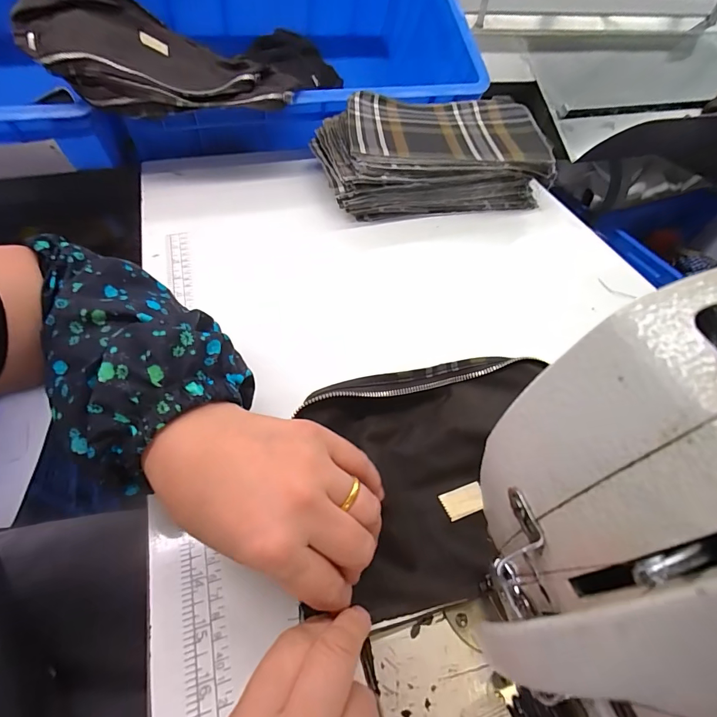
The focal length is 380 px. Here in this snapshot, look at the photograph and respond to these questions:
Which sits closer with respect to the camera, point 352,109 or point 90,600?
point 90,600

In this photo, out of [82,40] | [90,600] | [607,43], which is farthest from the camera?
[607,43]

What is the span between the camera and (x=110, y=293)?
0.27 metres

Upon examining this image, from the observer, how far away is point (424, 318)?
0.50 m

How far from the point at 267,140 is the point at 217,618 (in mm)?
557

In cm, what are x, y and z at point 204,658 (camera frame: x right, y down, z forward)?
(-8.6, 16.7, 21.3)

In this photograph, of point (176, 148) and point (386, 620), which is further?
point (176, 148)

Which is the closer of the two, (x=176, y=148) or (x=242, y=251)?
(x=242, y=251)

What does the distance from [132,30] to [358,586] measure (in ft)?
2.10

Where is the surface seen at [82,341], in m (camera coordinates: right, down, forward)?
(-0.181, -0.011, 0.251)

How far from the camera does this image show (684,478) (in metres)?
0.07

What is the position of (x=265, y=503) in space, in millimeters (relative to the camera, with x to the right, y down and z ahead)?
(-42, 66, 174)

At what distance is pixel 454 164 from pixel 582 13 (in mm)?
885

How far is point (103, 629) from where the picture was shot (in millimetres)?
297

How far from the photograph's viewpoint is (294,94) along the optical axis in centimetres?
47.8

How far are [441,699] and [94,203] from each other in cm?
67.1

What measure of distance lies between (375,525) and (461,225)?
15.91 inches

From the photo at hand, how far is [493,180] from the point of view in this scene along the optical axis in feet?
1.62

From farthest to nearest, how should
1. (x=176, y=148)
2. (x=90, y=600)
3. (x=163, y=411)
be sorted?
(x=176, y=148)
(x=90, y=600)
(x=163, y=411)

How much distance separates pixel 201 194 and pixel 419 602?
1.623 feet

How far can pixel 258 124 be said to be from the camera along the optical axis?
0.52 m

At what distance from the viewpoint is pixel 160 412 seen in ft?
0.67

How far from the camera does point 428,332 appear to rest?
19.77 inches
